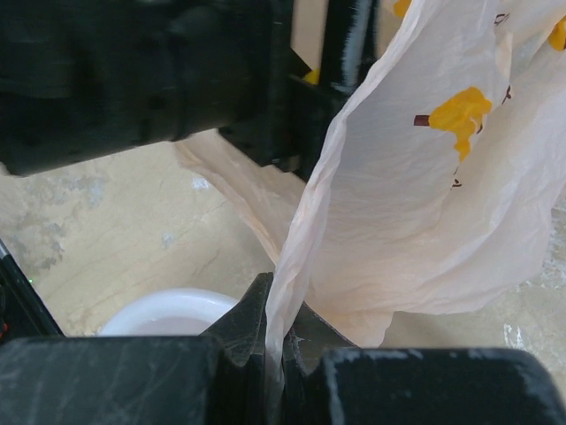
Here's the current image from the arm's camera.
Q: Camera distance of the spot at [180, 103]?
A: 15.1 cm
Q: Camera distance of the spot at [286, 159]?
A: 18.9 cm
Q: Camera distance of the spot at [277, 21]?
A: 14.9 cm
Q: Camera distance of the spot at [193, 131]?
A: 16.9 cm
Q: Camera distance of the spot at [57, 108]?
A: 12.2 cm
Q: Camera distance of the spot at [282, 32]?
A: 15.3 cm
